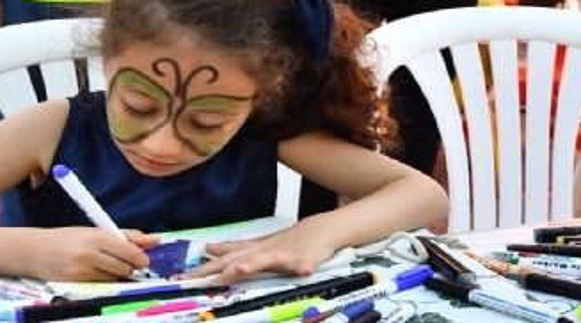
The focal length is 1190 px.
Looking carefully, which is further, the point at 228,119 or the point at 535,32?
the point at 535,32

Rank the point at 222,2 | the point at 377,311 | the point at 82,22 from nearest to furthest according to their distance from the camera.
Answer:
the point at 377,311 → the point at 222,2 → the point at 82,22

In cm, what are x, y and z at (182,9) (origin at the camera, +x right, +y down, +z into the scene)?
(-12, -18, 139)

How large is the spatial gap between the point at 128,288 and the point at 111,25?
43 cm

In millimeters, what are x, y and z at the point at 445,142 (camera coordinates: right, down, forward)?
(255, -31, 1951)

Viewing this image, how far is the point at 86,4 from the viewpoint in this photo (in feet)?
6.16

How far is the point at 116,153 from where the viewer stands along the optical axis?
1.57 metres

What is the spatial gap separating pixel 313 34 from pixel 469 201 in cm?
71

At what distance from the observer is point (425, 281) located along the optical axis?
3.81 feet

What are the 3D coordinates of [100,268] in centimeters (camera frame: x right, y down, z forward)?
(-18, 11, 119)

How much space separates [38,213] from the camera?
1.63m

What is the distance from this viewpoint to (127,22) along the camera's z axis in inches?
55.9

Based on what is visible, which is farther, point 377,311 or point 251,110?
point 251,110

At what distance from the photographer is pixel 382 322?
1.04 metres

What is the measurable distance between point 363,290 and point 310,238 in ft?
0.47

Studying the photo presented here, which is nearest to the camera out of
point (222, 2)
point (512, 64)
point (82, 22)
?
point (222, 2)

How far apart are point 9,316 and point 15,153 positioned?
1.59ft

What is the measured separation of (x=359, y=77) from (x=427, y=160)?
96 cm

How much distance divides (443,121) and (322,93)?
1.41 feet

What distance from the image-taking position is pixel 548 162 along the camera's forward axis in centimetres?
209

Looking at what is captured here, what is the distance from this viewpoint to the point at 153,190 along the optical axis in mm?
1589

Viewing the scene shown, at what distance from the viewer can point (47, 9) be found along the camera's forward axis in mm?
2156

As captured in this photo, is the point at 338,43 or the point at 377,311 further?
the point at 338,43
